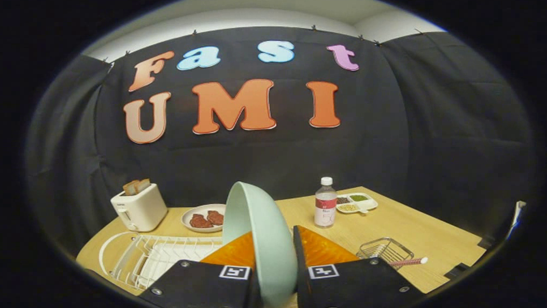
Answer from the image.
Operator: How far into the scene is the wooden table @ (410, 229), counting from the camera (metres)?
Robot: Estimated at 0.346 metres.
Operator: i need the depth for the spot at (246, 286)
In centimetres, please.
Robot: The depth is 5.8 centimetres.
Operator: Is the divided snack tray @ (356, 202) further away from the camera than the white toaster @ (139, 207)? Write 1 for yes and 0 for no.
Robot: 1
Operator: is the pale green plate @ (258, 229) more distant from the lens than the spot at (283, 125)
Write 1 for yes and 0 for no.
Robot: 0
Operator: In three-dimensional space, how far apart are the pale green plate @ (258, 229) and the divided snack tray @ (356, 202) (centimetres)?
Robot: I get 58.1 centimetres.
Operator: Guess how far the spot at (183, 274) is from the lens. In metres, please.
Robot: Depth: 0.059 metres.
